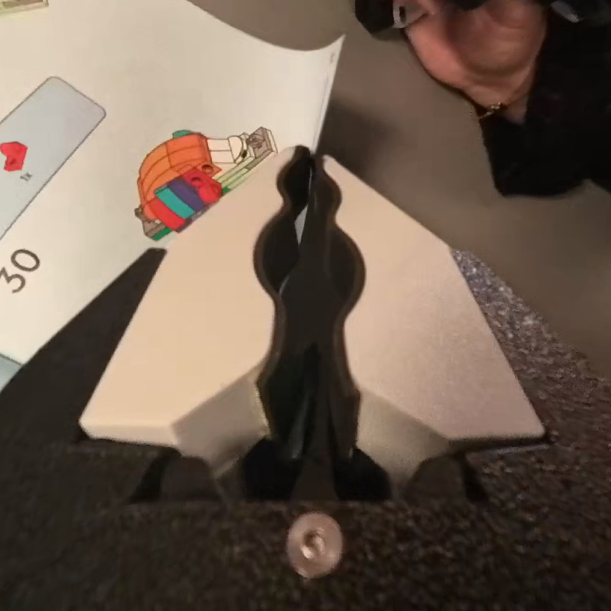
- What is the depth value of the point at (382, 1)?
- About 21.6 cm.
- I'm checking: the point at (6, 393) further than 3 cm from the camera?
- Yes.
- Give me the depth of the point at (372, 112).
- About 21.6 cm.
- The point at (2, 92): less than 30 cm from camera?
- Yes.
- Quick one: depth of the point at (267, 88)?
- About 17.8 cm.
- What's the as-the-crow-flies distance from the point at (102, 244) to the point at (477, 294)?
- About 9.0 cm.
